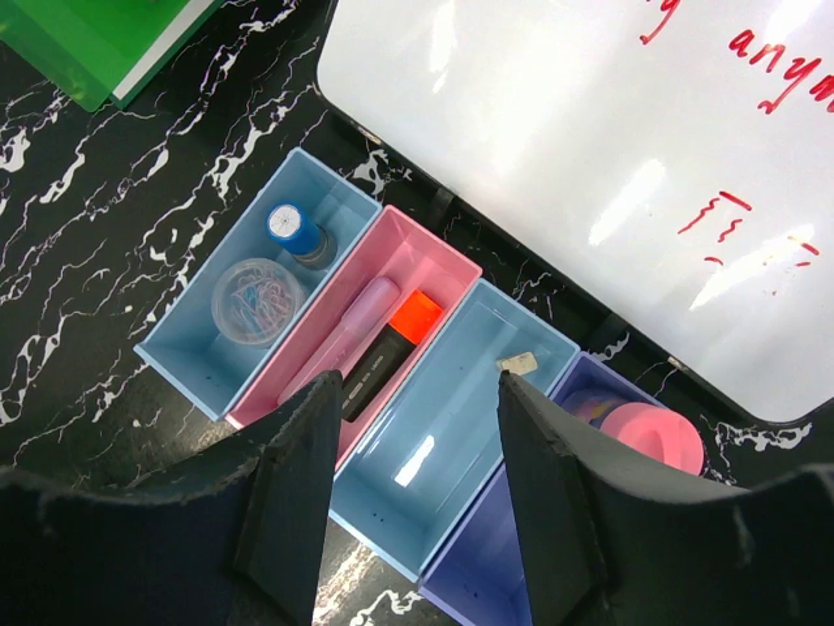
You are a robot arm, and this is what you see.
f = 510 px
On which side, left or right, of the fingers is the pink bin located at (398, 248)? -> left
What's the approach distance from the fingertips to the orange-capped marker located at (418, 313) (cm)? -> 15.6
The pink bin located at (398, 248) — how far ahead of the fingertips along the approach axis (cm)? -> 20.8
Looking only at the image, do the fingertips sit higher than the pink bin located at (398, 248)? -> no
